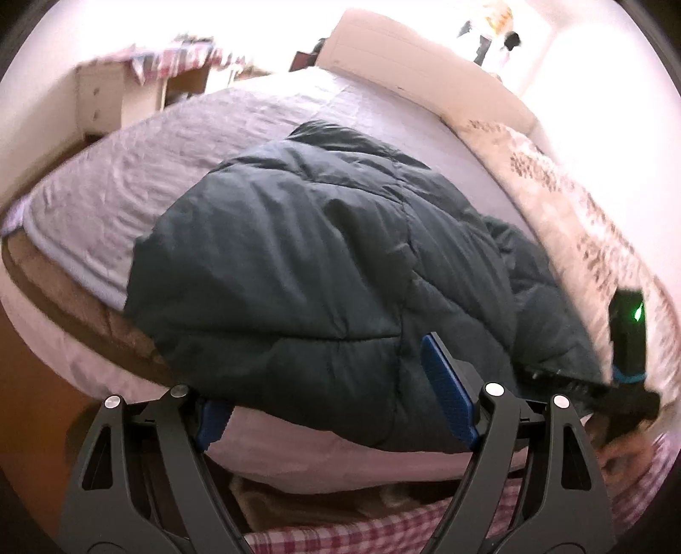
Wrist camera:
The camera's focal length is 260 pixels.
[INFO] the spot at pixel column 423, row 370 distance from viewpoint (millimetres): 110
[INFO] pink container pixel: Not in view.
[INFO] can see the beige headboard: True.
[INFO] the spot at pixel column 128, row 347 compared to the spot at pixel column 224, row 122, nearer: spot at pixel column 128, row 347
